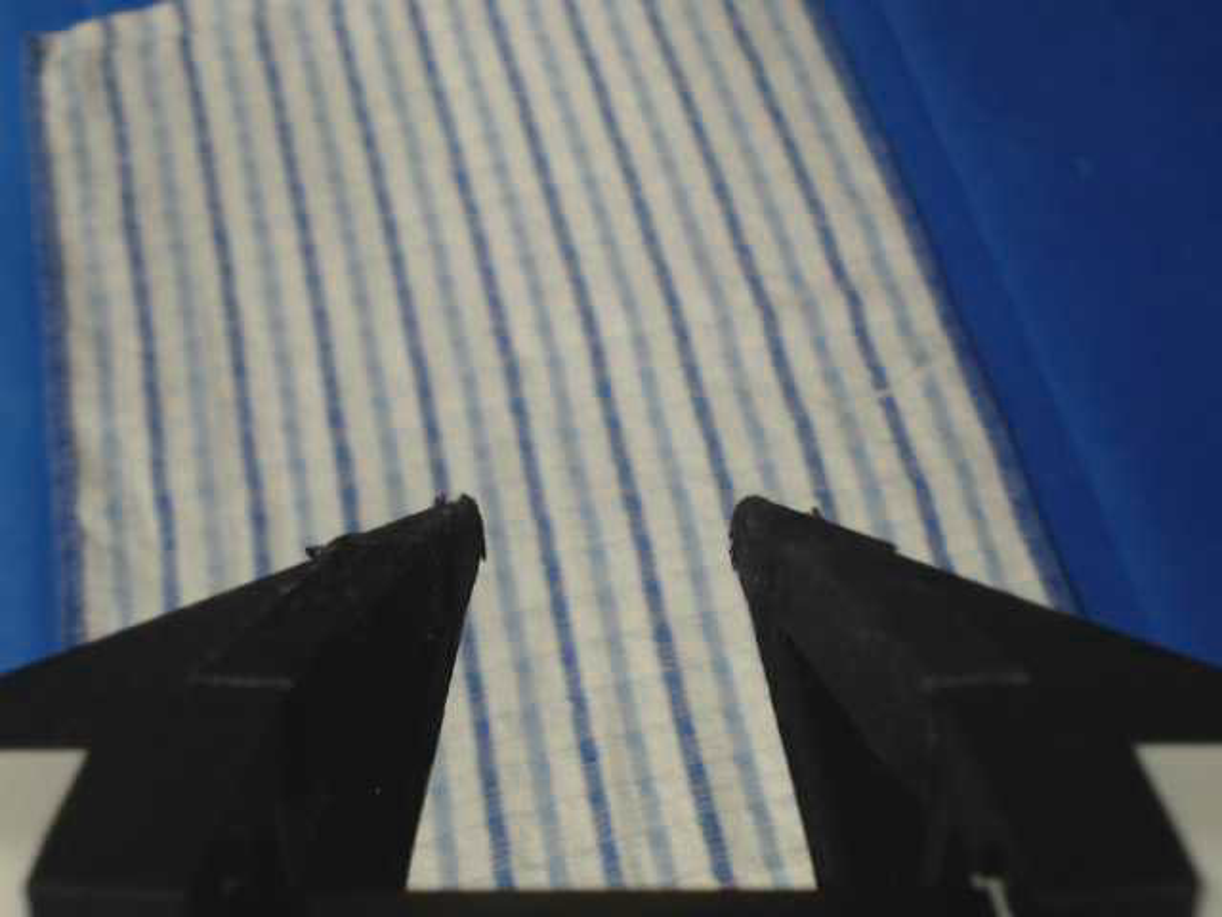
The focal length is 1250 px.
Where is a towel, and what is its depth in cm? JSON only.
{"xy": [579, 266], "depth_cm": 40.3}
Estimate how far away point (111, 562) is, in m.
0.364
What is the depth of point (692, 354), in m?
0.388
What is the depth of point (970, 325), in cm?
38.9
